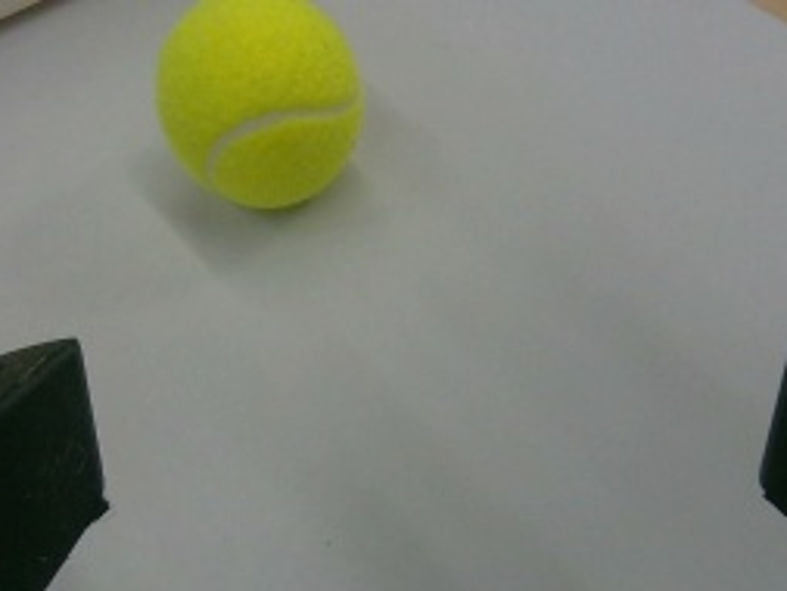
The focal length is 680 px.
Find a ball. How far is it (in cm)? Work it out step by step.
Location: (259, 94)
Edge pixels: (157, 104), (362, 104)
Size in pixels = 362 - 157 = 205 px
True size: about 6.3 cm
Depth = focal length * true size / size in pixels = 680 * 6.3 / 205 = 20.9 cm
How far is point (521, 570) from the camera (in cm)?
17.8
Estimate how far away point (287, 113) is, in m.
0.196
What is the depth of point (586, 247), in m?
0.234
